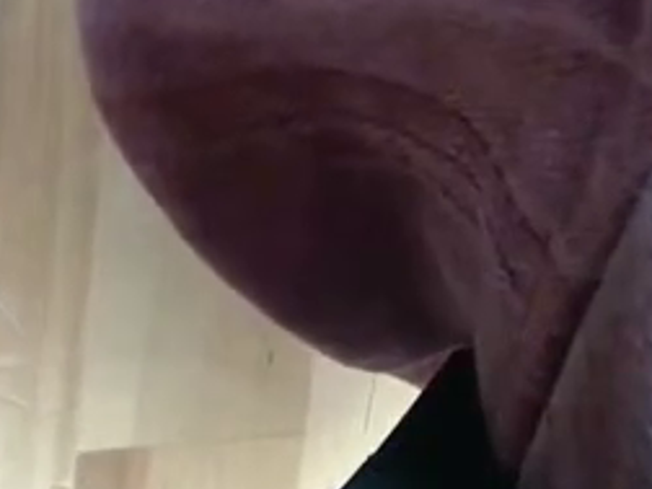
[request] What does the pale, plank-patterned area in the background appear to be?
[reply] a wood-look surface
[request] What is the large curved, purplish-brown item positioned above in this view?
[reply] It is above a pale, wood-look surface.
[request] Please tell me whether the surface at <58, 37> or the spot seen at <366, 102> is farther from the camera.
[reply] The surface at <58, 37>
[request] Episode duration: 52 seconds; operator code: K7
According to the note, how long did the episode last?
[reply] 52 seconds
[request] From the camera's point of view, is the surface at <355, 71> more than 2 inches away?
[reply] Yep
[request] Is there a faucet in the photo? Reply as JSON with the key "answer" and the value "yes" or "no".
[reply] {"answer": "no"}
